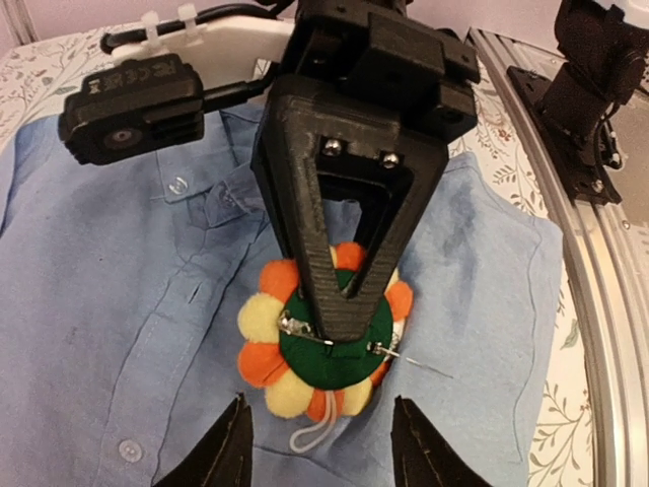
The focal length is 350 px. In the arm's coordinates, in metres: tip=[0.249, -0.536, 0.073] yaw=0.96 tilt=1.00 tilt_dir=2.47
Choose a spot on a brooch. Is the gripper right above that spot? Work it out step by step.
Brooch: pixel (321, 344)
Spot straight below the gripper: (318, 415)
Error right in the picture ≈ 0.000 m
Error up in the picture ≈ 0.023 m
Picture right, in the arm's axes = (cos(yaw), sin(yaw)) = (cos(0.96), sin(0.96)) = (0.574, 0.819)
Picture up, in the arm's axes = (-sin(yaw), cos(yaw)) = (-0.819, 0.574)
Move = error right * picture right + error up * picture up = 0.000 * (0.574, 0.819) + 0.023 * (-0.819, 0.574) = (-0.019, 0.013) m
Goal = tip + move = (0.249, -0.536) + (-0.019, 0.013) = (0.230, -0.523) m
Length of the move = sqrt((-0.019)^2 + 0.013^2) = 0.023 m
Lined up (within 0.02 m)? 0.023 >= 0.02, so no
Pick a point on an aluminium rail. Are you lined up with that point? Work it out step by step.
Aluminium rail: pixel (598, 305)
Spot straight below the gripper: (318, 415)
Error right in the picture ≈ 0.209 m
Error up in the picture ≈ 0.054 m
Picture right, in the arm's axes = (cos(yaw), sin(yaw)) = (cos(0.96), sin(0.96)) = (0.574, 0.819)
Picture up, in the arm's axes = (-sin(yaw), cos(yaw)) = (-0.819, 0.574)
Move = error right * picture right + error up * picture up = 0.209 * (0.574, 0.819) + 0.054 * (-0.819, 0.574) = (0.076, 0.202) m
Goal = tip + move = (0.249, -0.536) + (0.076, 0.202) = (0.325, -0.334) m
Length of the move = sqrt(0.076^2 + 0.202^2) = 0.216 m
Lined up (within 0.02 m)? 0.216 >= 0.02, so no
